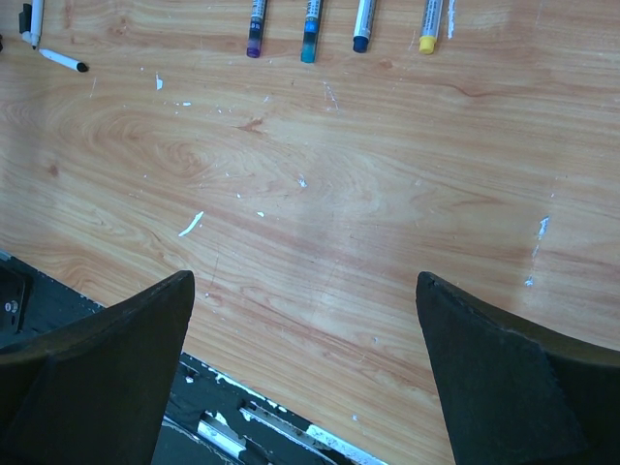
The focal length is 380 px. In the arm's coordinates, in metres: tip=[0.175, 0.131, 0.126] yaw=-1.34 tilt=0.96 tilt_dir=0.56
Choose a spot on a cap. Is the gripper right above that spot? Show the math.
Cap: at (427, 41)
Going straight down, the gripper lands at: (371, 261)
Offset right in the picture ≈ 0.039 m
Offset up in the picture ≈ 0.140 m
Picture right, in the arm's axes = (cos(yaw), sin(yaw)) = (cos(-1.34), sin(-1.34)) = (0.229, -0.973)
Picture up, in the arm's axes = (-sin(yaw), cos(yaw)) = (0.973, 0.229)
Move = offset right · picture right + offset up · picture up = 0.039 · (0.229, -0.973) + 0.140 · (0.973, 0.229) = (0.145, -0.006) m
New position = tip + move = (0.175, 0.131) + (0.145, -0.006) = (0.320, 0.125) m
Distance to move = √(0.145² + (-0.006)²) = 0.145 m
Lined up (within 0.02 m)? 0.145 ≥ 0.02, so no
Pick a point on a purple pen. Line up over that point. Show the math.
Purple pen: at (257, 31)
Going straight down, the gripper lands at: (371, 261)
Offset right in the picture ≈ -0.088 m
Offset up in the picture ≈ 0.176 m
Picture right, in the arm's axes = (cos(yaw), sin(yaw)) = (cos(-1.34), sin(-1.34)) = (0.229, -0.973)
Picture up, in the arm's axes = (-sin(yaw), cos(yaw)) = (0.973, 0.229)
Move = offset right · picture right + offset up · picture up = -0.088 · (0.229, -0.973) + 0.176 · (0.973, 0.229) = (0.151, 0.126) m
New position = tip + move = (0.175, 0.131) + (0.151, 0.126) = (0.326, 0.257) m
Distance to move = √(0.151² + 0.126²) = 0.197 m
Lined up to begin with (within 0.02 m)? 0.197 ≥ 0.02, so no
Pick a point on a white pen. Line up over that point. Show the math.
White pen: at (52, 55)
Going straight down, the gripper lands at: (371, 261)
Offset right in the picture ≈ -0.354 m
Offset up in the picture ≈ 0.213 m
Picture right, in the arm's axes = (cos(yaw), sin(yaw)) = (cos(-1.34), sin(-1.34)) = (0.229, -0.973)
Picture up, in the arm's axes = (-sin(yaw), cos(yaw)) = (0.973, 0.229)
Move = offset right · picture right + offset up · picture up = -0.354 · (0.229, -0.973) + 0.213 · (0.973, 0.229) = (0.126, 0.393) m
New position = tip + move = (0.175, 0.131) + (0.126, 0.393) = (0.301, 0.524) m
Distance to move = √(0.126² + 0.393²) = 0.413 m
Lined up to begin with (within 0.02 m)? 0.413 ≥ 0.02, so no
